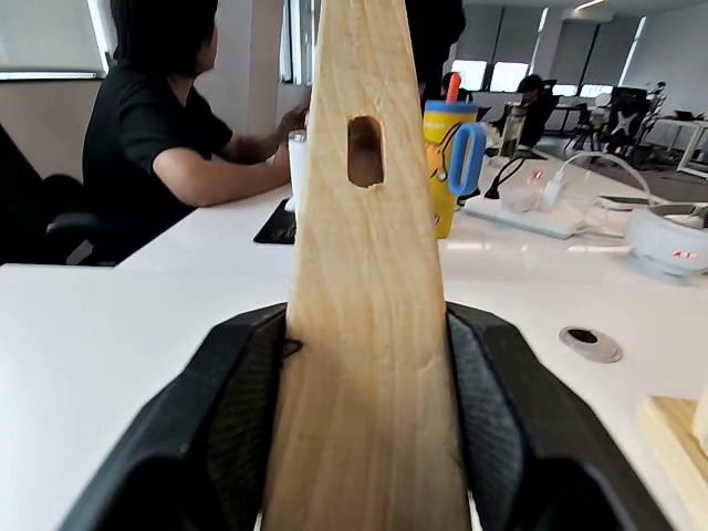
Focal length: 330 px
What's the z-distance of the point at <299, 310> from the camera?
about 82 mm
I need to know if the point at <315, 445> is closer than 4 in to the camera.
yep
